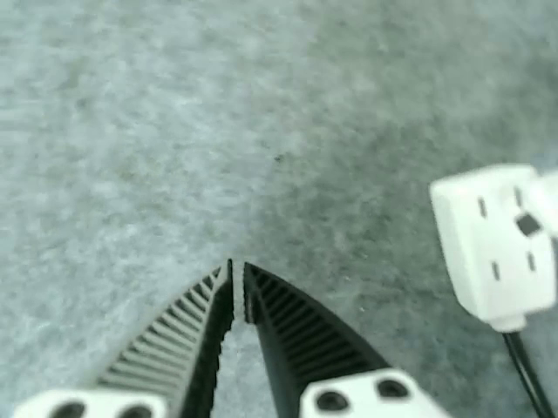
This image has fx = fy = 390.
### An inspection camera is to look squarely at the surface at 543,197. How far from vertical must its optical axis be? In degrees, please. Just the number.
8

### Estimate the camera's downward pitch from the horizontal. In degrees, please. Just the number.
85

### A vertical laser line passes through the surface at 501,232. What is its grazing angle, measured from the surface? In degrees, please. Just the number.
79

